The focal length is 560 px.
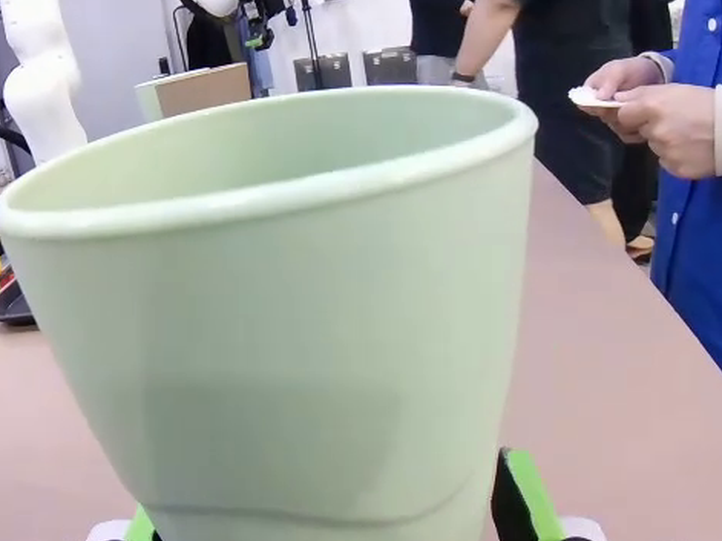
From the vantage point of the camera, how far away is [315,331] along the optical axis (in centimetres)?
6.0

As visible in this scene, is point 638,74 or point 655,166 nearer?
point 638,74

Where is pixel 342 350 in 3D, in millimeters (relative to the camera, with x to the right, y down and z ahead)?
(-2, 9, 61)

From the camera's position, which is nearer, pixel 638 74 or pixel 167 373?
pixel 167 373

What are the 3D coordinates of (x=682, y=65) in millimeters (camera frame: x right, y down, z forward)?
(339, -221, 492)

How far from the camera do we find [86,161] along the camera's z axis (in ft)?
0.31

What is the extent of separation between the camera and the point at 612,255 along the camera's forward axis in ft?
1.27

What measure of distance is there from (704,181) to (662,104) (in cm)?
12.1

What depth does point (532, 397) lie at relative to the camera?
0.26 metres

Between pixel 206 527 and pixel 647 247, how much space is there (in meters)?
2.53

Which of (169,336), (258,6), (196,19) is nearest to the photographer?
(169,336)

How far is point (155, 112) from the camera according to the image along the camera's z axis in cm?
55.0

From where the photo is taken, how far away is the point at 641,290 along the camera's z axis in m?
0.33

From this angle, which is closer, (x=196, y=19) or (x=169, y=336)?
(x=169, y=336)

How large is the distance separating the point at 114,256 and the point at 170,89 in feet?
1.43

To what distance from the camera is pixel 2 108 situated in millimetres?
4257

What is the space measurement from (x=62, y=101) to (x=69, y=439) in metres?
0.76

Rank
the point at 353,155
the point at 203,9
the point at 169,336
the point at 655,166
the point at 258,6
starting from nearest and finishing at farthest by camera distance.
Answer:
1. the point at 169,336
2. the point at 353,155
3. the point at 258,6
4. the point at 203,9
5. the point at 655,166

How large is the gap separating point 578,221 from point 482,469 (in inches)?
16.15

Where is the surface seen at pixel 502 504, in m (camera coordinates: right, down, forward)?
(0.035, 0.056, 0.123)

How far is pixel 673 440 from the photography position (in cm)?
21.1

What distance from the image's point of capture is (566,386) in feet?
0.85

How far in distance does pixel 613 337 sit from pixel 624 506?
12.4cm
